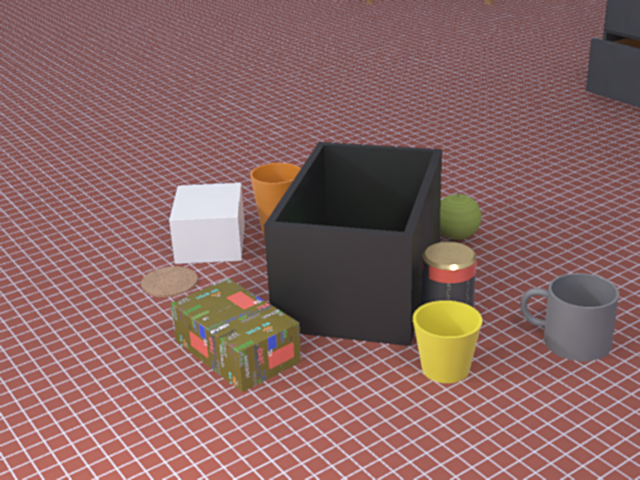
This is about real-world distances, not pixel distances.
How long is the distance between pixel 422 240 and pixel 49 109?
1228 millimetres

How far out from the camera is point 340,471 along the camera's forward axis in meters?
1.048

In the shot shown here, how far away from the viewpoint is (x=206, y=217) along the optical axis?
1.458m

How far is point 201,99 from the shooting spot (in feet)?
7.235

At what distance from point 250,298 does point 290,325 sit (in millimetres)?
91

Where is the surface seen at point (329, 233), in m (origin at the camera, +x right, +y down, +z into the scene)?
(0.013, -0.009, 1.210)

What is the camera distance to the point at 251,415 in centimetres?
114.3

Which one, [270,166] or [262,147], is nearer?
[270,166]

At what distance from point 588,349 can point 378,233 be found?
31.7cm

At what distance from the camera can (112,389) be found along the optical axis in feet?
3.940

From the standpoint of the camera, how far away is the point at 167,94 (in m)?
2.247

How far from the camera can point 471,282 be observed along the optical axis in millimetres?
1258

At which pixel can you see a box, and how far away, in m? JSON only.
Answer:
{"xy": [236, 333], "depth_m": 1.191}

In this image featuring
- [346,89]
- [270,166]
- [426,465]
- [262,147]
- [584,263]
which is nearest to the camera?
[426,465]

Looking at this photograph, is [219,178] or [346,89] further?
[346,89]

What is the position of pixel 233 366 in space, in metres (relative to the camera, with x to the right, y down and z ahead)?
(-0.111, 0.162, 1.179)

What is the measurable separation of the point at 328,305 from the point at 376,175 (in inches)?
11.68

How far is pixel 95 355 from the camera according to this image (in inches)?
50.04

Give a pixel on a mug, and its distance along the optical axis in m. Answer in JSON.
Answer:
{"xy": [573, 322], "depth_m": 1.195}
